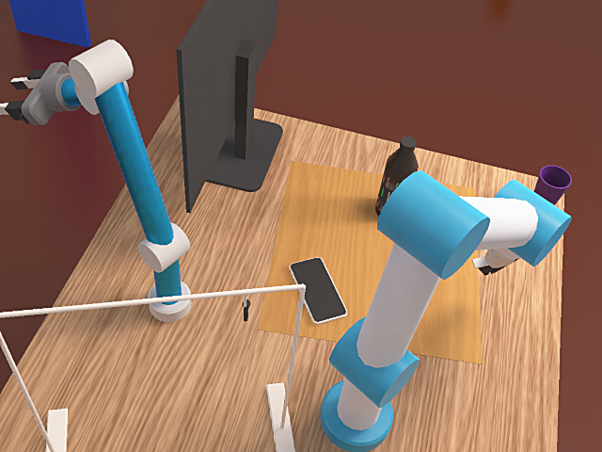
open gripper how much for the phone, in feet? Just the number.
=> 0.2
